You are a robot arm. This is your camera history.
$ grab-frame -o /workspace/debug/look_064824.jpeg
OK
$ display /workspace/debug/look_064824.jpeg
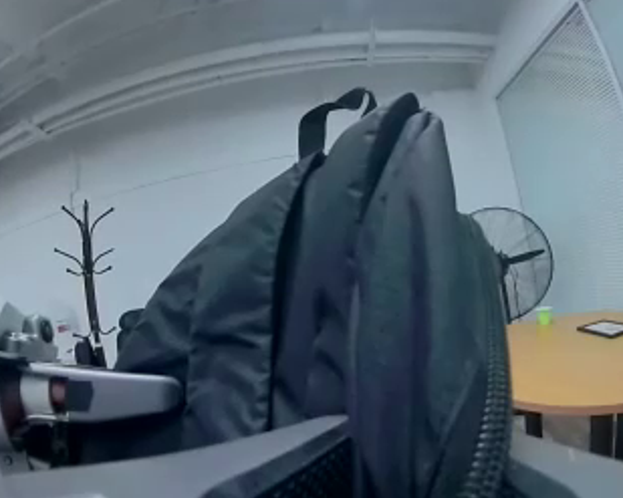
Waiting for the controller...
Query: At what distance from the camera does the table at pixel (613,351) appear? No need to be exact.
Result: 0.6 m
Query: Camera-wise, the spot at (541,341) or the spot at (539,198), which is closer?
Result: the spot at (541,341)
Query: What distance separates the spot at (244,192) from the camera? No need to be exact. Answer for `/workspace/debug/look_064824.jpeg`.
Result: 2.4 m
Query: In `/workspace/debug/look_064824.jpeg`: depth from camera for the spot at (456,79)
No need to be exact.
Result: 2.3 m
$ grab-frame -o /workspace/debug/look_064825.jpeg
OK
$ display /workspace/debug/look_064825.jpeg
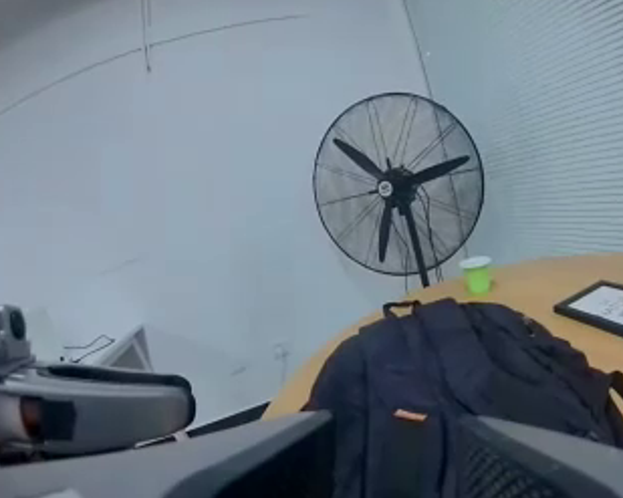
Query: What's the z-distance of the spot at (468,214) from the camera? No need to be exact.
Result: 1.1 m
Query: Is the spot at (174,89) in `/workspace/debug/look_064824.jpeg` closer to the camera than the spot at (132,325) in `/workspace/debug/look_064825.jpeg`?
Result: no
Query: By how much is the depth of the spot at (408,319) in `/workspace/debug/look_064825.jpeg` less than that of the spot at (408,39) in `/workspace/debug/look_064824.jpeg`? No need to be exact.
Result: 1.4 m
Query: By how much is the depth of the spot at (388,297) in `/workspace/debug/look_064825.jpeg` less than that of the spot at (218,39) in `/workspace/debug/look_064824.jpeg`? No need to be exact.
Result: 0.6 m
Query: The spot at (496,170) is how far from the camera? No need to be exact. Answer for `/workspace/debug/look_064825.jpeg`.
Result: 1.1 m
